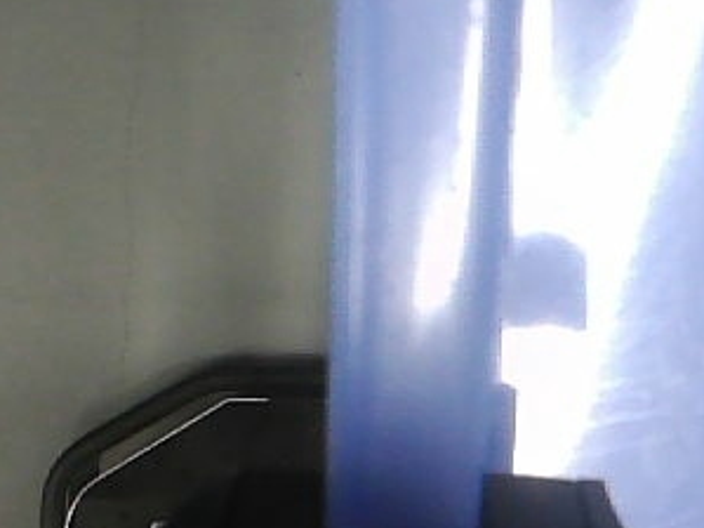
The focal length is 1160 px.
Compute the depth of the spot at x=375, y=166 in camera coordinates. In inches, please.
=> 4.1 in from the camera.
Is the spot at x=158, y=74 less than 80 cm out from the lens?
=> no
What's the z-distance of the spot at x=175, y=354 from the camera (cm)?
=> Depth: 102.7 cm.
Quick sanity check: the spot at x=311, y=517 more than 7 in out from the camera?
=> no
